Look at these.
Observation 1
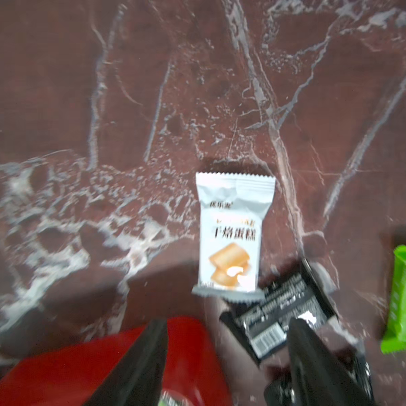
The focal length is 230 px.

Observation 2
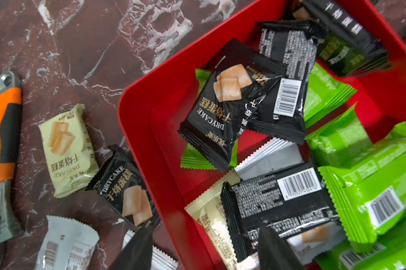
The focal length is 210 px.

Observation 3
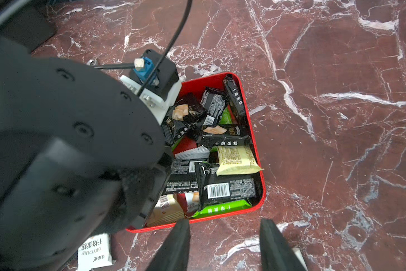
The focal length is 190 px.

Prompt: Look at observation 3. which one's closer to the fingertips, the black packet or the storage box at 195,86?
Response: the black packet

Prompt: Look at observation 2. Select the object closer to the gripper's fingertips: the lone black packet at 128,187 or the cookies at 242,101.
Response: the cookies

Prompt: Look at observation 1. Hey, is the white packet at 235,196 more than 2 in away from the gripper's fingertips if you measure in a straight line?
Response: yes

